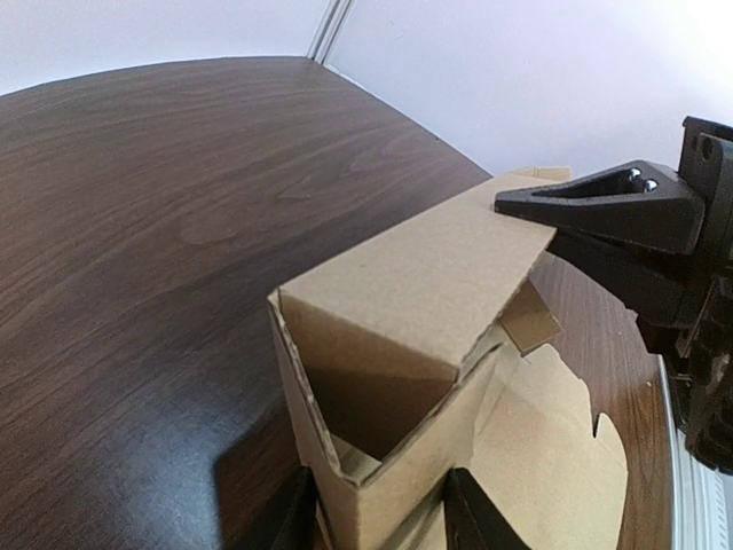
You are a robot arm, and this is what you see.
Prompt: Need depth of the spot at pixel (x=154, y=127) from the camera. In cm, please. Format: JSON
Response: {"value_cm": 25.3}

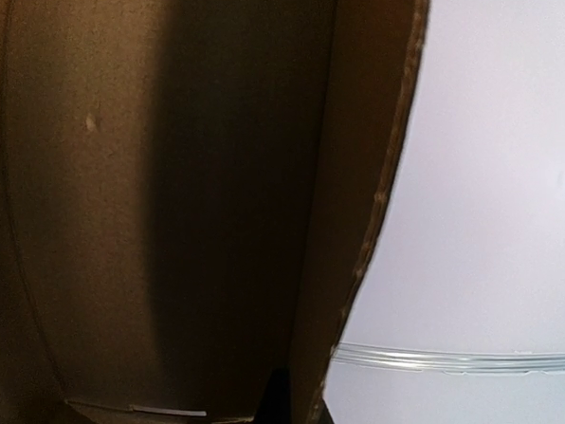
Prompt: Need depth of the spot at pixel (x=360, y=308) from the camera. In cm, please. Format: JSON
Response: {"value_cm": 41.9}

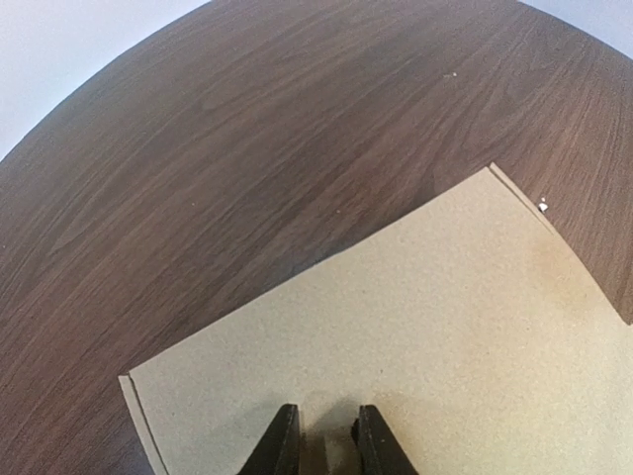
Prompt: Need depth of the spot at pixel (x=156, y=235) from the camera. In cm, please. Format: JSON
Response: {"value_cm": 19.0}

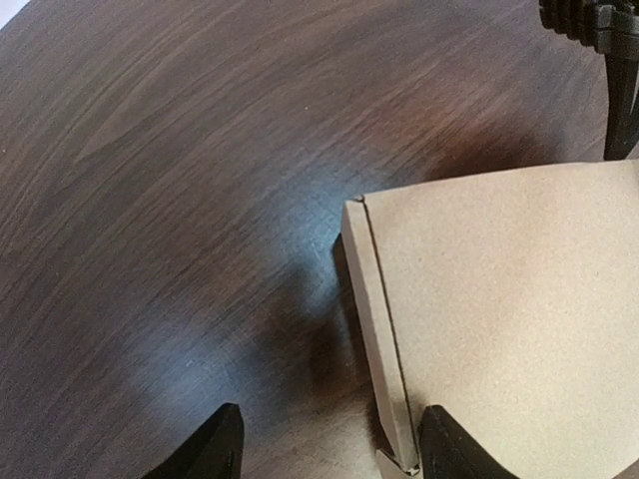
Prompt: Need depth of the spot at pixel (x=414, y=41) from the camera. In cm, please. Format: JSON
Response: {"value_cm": 17.1}

